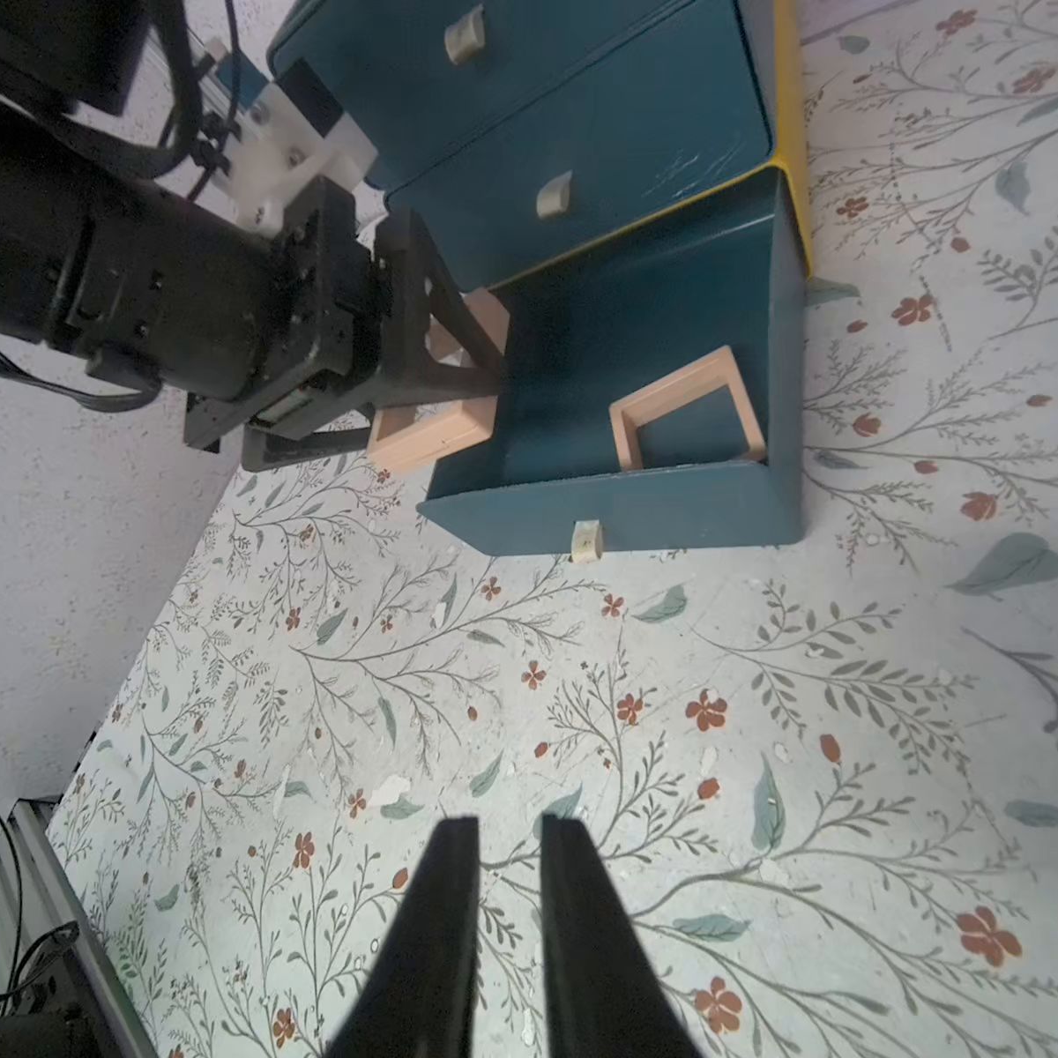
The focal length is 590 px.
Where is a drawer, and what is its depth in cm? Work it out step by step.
Pixel: (651, 126)
Endpoints: (554, 90), (631, 223)
Apparent size = √((631 − 554)² + (223 − 90)²) = 154 px
True size ≈ 7.0 cm
Distance = focal length × true size / apparent size = 590 × 7.0 / 154 = 26.8 cm
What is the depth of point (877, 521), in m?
0.25
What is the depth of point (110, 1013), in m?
0.38
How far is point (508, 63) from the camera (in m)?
0.24
